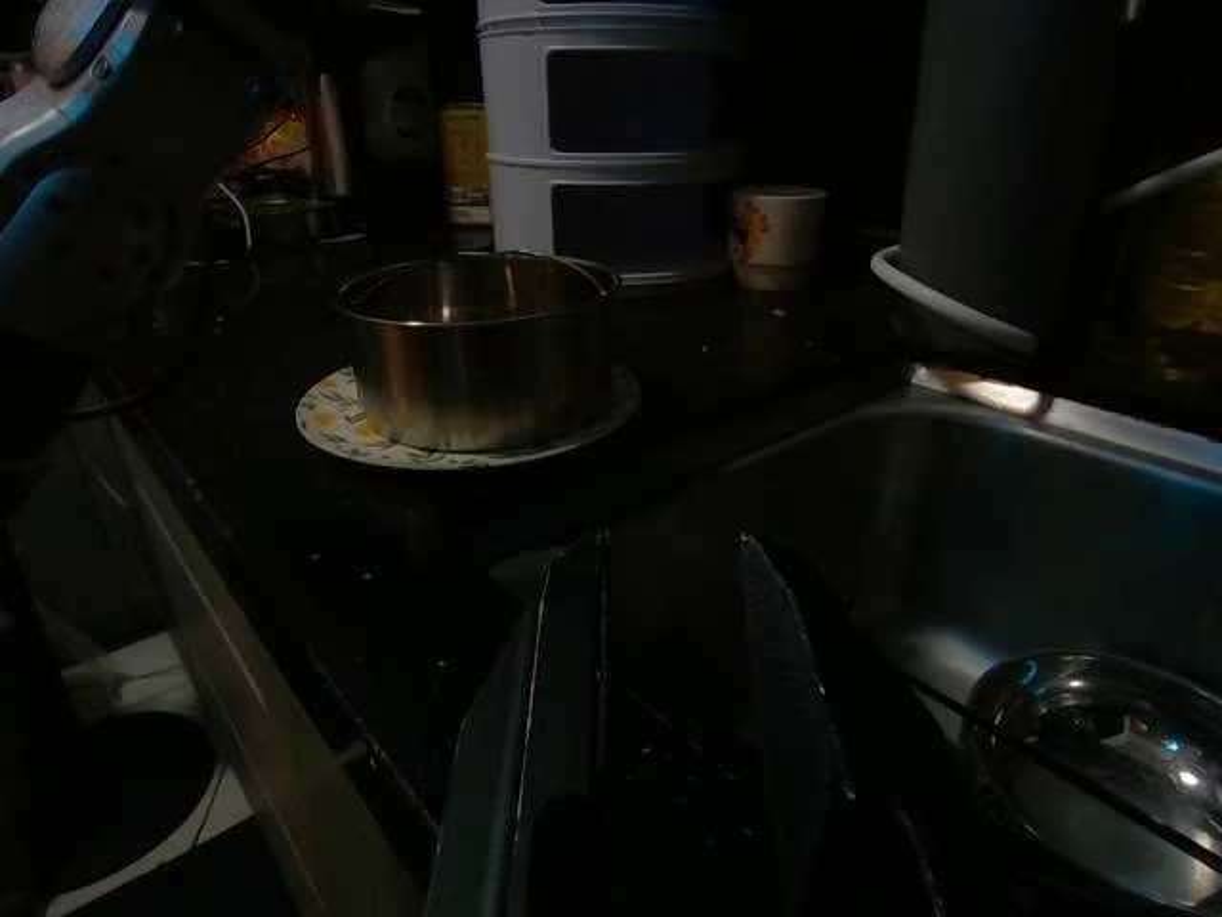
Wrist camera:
In a list sorted by increasing x-coordinate, would an object exactly at the image centre come before or after the patterned plate at pixel column 333, row 421?
=> After.
If every pixel's y were replaced by height minus y, which side would the patterned plate at pixel column 333, row 421 land on, right or left?
=> Left.
